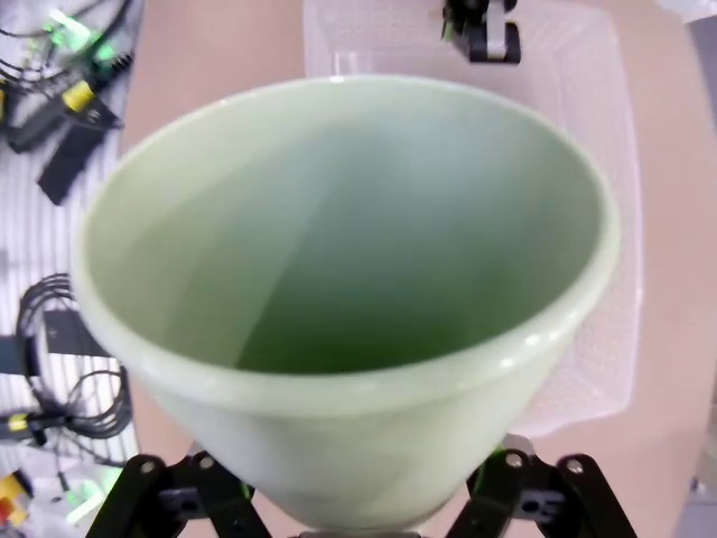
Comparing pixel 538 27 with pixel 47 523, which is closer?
pixel 538 27

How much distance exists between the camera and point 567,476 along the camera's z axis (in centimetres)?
8.3

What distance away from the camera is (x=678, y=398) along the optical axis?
314 mm

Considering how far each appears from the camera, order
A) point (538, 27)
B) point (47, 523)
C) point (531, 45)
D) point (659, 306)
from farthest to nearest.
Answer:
point (47, 523) > point (659, 306) > point (531, 45) > point (538, 27)

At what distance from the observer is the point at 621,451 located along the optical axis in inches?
12.53

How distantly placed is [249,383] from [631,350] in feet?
0.925

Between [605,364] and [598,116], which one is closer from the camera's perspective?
[605,364]

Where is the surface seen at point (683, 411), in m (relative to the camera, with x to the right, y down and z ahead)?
(0.341, 0.136, 0.315)

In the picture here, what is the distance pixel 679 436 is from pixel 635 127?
12.66 inches

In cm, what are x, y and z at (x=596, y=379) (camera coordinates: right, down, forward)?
(18.3, 7.5, 27.3)

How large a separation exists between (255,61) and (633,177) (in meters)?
0.302

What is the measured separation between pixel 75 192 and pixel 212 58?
30.6cm

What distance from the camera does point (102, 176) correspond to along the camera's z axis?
1.462 feet

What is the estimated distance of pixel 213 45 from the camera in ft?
0.975

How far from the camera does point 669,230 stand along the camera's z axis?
0.990 feet

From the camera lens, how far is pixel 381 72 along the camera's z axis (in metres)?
0.297

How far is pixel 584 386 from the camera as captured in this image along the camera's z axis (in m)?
0.283

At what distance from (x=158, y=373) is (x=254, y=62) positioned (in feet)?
1.071

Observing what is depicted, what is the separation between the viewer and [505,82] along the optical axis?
296 millimetres

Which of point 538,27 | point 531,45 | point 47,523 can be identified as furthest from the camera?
point 47,523

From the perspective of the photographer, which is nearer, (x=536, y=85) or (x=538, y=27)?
(x=538, y=27)

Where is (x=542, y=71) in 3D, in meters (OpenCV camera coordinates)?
(0.158, -0.182, 0.294)

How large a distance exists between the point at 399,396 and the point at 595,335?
12.18 inches
